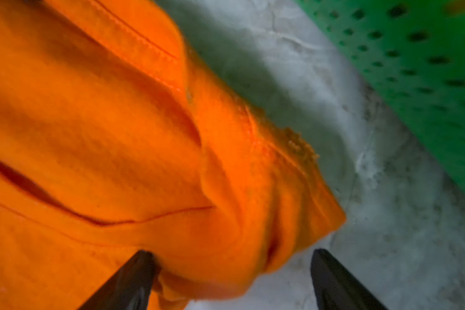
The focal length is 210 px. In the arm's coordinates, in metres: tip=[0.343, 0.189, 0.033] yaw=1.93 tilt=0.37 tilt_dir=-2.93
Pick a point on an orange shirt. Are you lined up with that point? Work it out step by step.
Orange shirt: pixel (106, 154)
Where the gripper would land: (233, 241)
Gap right in the picture ≈ -0.057 m
Gap up in the picture ≈ 0.045 m
Picture right, in the arm's axes = (cos(yaw), sin(yaw)) = (cos(1.93), sin(1.93)) = (-0.352, 0.936)
Picture up, in the arm's axes = (-sin(yaw), cos(yaw)) = (-0.936, -0.352)
Move = gap right × picture right + gap up × picture up = -0.057 × (-0.352, 0.936) + 0.045 × (-0.936, -0.352) = (-0.022, -0.069) m
Target = tip + move = (0.343, 0.189) + (-0.022, -0.069) = (0.321, 0.120) m
Distance to move = √((-0.022)² + (-0.069)²) = 0.072 m
Lined up (within 0.02 m)? 0.072 ≥ 0.02, so no
